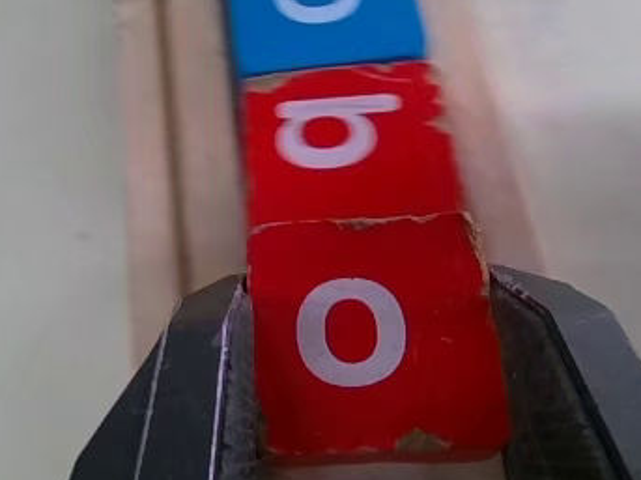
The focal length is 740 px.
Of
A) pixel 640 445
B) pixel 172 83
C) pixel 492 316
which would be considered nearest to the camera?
pixel 640 445

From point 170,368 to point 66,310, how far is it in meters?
0.044

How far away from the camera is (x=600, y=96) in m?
0.126

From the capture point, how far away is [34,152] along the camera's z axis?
0.121 metres

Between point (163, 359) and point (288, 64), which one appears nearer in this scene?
point (163, 359)

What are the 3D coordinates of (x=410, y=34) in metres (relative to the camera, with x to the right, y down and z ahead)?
(0.014, -0.032, 0.117)

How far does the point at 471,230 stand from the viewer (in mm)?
96

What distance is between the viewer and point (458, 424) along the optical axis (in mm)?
84

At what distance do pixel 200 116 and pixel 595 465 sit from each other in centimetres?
8.0

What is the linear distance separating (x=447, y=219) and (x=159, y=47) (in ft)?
0.201

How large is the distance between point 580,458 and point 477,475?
3.4cm

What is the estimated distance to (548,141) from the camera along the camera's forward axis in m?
0.123

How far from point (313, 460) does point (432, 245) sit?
1.19 inches

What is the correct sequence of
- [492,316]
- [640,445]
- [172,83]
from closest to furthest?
1. [640,445]
2. [492,316]
3. [172,83]

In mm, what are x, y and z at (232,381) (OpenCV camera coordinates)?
(-9, 14, 75)

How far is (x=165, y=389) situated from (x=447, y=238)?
4.2 centimetres

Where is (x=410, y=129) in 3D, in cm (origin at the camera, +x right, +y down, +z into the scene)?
(1.3, -1.6, 10.7)

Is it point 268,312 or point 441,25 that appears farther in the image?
point 441,25

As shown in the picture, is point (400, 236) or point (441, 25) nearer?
point (400, 236)

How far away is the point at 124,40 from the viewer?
128mm

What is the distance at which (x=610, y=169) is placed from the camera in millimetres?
120

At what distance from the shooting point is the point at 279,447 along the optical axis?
8.4cm

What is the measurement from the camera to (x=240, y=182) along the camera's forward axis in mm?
113
